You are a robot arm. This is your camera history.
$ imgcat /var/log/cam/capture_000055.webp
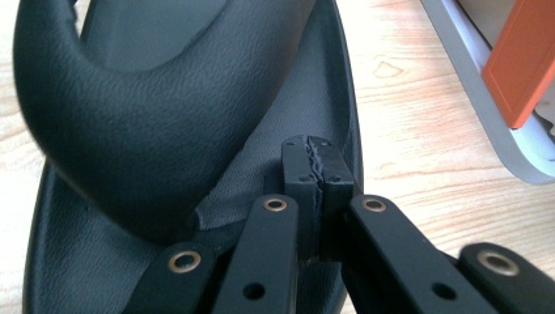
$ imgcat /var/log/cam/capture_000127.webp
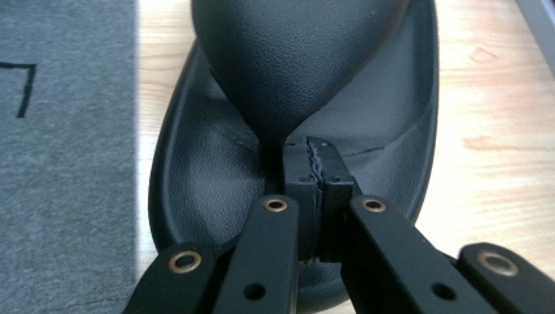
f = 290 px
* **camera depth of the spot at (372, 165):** 12 centimetres.
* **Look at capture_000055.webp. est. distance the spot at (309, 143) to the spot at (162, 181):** 6 centimetres.
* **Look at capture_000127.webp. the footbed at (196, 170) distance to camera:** 10 centimetres.
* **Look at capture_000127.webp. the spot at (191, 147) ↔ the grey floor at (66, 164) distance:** 79 centimetres.
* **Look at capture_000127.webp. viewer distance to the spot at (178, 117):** 10 centimetres.
